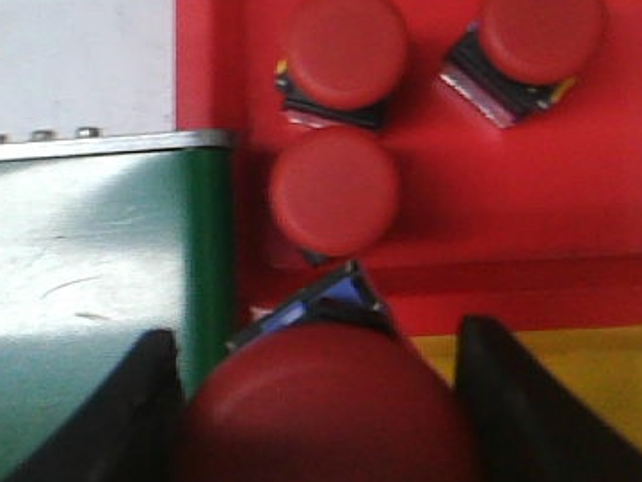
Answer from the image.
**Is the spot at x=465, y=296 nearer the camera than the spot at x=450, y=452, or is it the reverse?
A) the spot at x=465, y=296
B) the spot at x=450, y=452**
B

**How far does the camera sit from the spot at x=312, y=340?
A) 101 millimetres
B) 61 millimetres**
A

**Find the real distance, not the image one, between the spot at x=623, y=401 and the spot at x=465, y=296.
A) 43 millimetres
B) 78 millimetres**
B

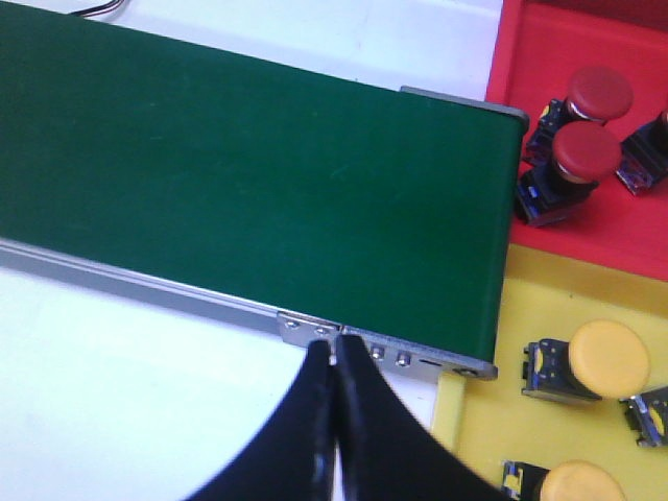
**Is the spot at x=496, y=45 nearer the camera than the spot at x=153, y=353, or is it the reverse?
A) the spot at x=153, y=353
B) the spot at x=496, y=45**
A

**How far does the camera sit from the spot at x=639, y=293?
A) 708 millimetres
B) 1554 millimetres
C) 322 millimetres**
C

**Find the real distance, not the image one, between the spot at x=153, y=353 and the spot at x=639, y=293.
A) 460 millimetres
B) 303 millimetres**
B

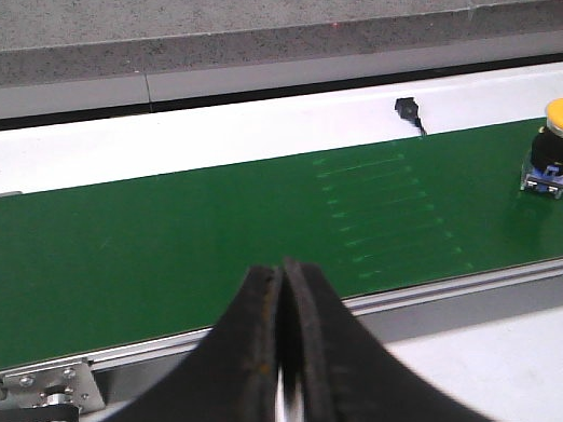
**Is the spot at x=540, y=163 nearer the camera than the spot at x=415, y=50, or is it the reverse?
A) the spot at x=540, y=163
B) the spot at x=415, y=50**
A

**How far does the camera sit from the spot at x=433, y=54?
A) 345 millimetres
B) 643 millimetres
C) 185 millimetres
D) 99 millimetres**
B

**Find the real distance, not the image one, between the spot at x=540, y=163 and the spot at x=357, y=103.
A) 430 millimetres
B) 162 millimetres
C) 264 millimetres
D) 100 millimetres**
C

